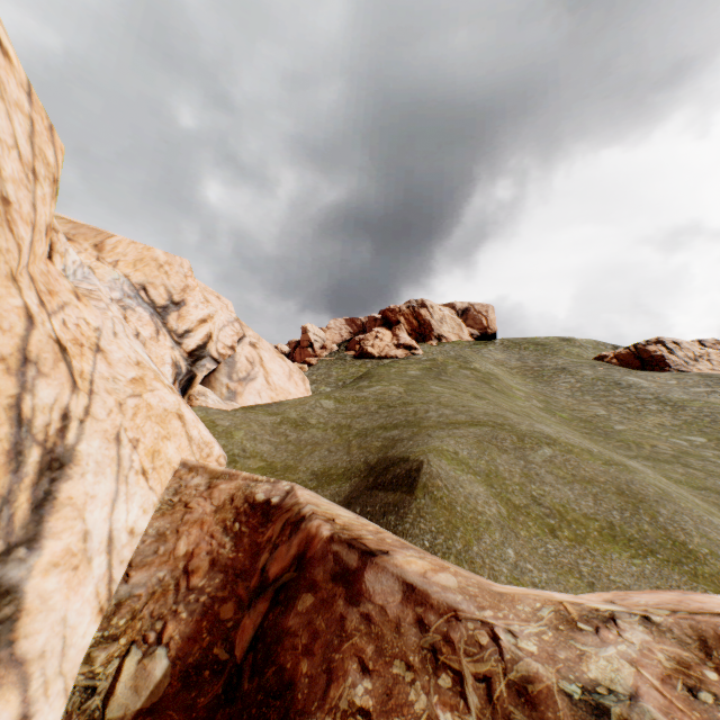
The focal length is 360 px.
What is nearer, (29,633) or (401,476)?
(29,633)

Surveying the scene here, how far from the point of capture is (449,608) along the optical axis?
144 inches

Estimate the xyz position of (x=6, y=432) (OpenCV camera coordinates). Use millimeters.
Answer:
(-4457, 914, 4535)

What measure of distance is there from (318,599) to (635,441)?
21720mm

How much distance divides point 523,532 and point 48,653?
730cm

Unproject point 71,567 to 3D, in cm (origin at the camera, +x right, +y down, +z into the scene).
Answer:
(-411, 295, 512)

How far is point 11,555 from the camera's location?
4.49m

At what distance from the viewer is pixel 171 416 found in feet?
30.0

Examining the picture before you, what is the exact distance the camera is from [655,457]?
16625 mm

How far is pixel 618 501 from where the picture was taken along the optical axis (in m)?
7.79

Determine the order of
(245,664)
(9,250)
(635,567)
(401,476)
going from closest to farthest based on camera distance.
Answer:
1. (245,664)
2. (9,250)
3. (635,567)
4. (401,476)

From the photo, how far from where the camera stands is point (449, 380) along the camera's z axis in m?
25.5

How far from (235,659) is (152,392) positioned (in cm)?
614

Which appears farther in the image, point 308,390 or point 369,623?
point 308,390

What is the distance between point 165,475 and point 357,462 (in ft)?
16.1

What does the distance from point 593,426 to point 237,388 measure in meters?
21.3

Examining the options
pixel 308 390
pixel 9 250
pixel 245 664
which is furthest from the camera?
pixel 308 390

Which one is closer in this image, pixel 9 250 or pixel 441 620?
pixel 441 620

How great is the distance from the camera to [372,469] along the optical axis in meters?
9.61

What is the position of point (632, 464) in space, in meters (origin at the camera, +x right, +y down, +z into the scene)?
(7.74, 2.95, 10.22)

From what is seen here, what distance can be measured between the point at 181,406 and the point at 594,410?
28.1 meters

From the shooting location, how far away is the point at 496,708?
2980 millimetres

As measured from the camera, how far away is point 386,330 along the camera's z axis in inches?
2899
